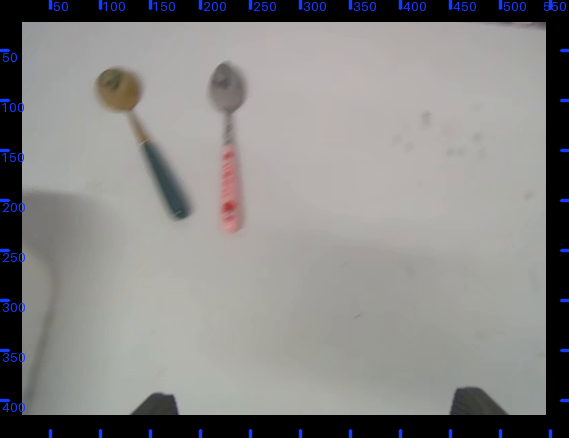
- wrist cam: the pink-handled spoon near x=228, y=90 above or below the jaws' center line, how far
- About 2.7 centimetres up.
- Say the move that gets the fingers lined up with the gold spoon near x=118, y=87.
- Slide 17.1 centimetres left and 2.9 centimetres up.
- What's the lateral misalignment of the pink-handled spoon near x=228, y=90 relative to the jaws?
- Around 5.9 centimetres left.
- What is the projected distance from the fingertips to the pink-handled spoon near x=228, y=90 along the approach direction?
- 29.6 centimetres in the pointing direction.
